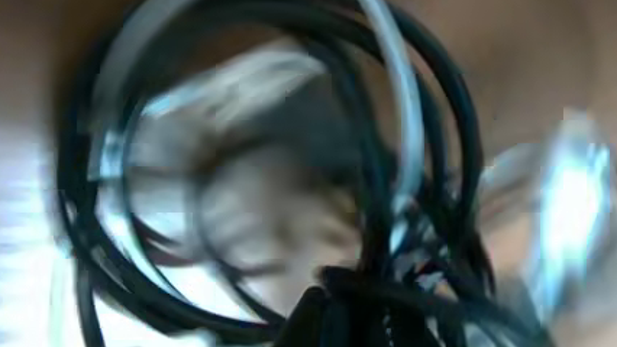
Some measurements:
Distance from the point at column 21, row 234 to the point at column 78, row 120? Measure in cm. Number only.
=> 3.5
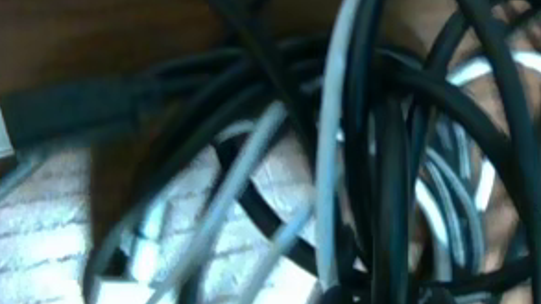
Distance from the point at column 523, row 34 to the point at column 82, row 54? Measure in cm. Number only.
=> 9.8
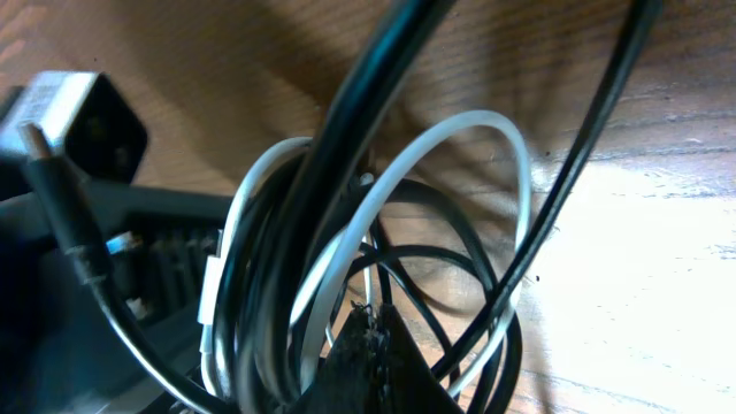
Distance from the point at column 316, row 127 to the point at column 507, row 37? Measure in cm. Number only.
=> 8.5
